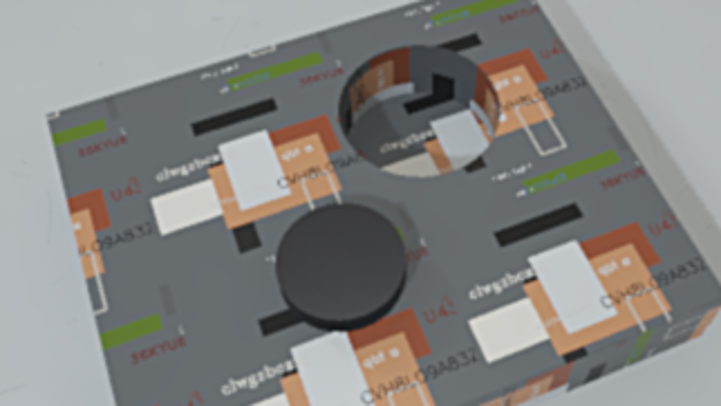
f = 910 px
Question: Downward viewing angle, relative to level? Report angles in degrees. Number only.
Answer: 59

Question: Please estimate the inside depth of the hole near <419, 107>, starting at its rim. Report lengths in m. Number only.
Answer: 0.023

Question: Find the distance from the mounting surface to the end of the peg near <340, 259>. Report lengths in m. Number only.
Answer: 0.008

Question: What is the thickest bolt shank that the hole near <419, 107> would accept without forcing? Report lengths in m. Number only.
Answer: 0.046

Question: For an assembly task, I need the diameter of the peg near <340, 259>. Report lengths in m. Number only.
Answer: 0.032

